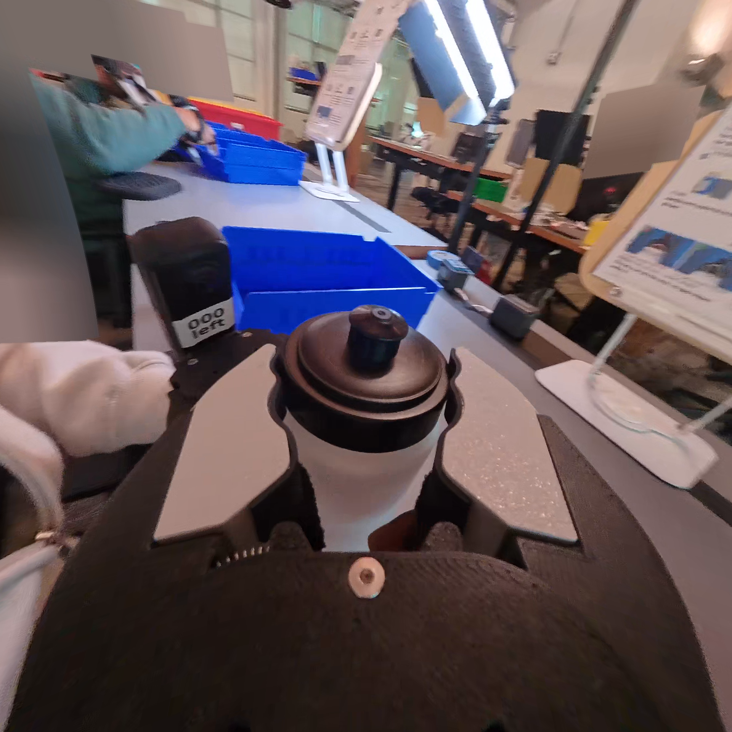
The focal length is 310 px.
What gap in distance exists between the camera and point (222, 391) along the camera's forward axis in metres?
0.096

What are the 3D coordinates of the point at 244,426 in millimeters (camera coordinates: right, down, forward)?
(-33, 16, 84)

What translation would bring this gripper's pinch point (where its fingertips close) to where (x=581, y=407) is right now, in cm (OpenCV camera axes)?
(33.1, 7.1, 32.5)

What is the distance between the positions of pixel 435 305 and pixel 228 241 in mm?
403

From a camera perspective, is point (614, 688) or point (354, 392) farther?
point (354, 392)

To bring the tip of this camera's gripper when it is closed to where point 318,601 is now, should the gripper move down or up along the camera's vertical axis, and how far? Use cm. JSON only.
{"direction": "down", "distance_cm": 4.4}

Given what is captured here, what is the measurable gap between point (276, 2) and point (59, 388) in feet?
20.659

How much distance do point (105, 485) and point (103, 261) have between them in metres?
0.721

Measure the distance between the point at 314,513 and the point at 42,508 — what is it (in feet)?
0.534

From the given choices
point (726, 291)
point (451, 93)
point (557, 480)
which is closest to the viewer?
point (557, 480)

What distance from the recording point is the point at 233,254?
491 mm

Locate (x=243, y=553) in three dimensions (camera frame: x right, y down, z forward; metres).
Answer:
(-0.027, 0.041, 0.068)

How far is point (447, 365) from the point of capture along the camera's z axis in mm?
126

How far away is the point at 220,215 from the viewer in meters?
0.701

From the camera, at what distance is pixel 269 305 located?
14.09 inches

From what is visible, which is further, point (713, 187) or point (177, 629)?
point (713, 187)

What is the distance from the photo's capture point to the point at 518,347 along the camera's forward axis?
1.917ft

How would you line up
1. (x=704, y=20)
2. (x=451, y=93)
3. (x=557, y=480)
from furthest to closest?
(x=704, y=20), (x=451, y=93), (x=557, y=480)

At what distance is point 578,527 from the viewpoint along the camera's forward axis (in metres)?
0.062

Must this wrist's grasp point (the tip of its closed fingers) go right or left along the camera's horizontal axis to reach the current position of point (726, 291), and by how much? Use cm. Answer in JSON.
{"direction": "right", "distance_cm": 41.7}

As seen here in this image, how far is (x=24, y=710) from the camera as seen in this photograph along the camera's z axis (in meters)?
0.040

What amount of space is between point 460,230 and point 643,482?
825 millimetres

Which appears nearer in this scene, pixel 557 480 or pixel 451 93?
pixel 557 480

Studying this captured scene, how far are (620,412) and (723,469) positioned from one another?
0.462ft

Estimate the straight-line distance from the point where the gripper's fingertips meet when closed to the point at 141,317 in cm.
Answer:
41.8

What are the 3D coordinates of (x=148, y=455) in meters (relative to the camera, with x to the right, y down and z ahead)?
(-0.053, 0.022, 0.075)

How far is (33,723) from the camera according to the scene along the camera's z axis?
39 millimetres
